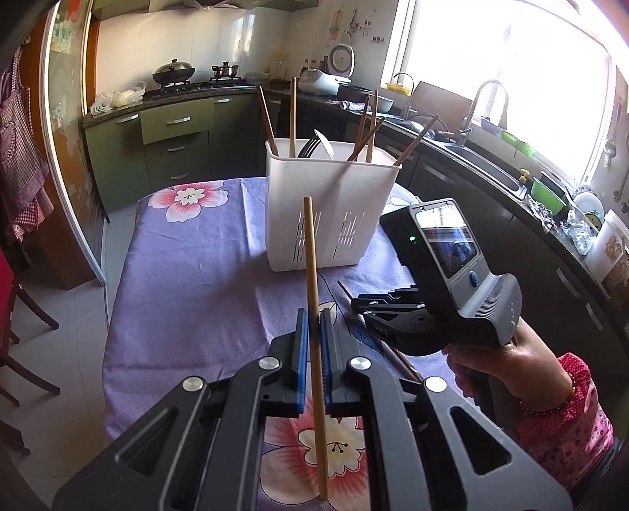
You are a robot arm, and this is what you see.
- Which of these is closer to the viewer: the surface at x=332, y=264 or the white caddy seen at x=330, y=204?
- The white caddy seen at x=330, y=204
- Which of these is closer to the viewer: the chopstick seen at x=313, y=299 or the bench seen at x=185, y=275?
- The chopstick
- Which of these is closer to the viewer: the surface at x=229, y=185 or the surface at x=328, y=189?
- The surface at x=328, y=189
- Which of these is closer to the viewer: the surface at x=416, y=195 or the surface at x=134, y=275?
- The surface at x=134, y=275
